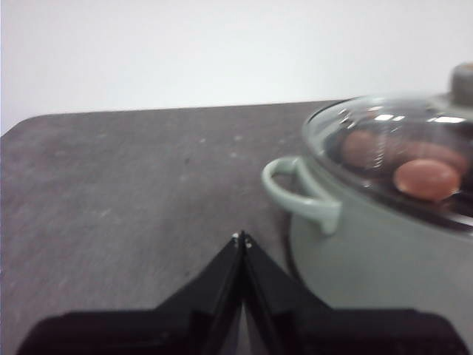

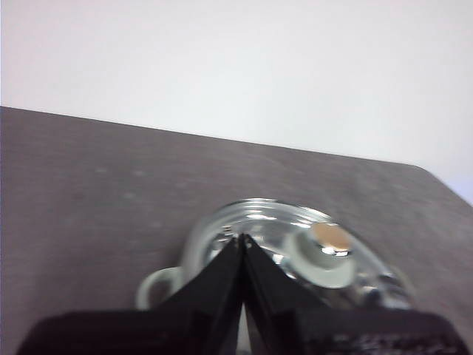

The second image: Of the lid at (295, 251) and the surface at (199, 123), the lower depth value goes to the lid at (295, 251).
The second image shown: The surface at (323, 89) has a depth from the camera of 847 millimeters.
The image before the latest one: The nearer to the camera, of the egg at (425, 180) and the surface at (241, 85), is the egg at (425, 180).
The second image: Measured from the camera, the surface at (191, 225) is 540 millimeters away.
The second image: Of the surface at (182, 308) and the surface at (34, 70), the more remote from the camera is the surface at (34, 70).
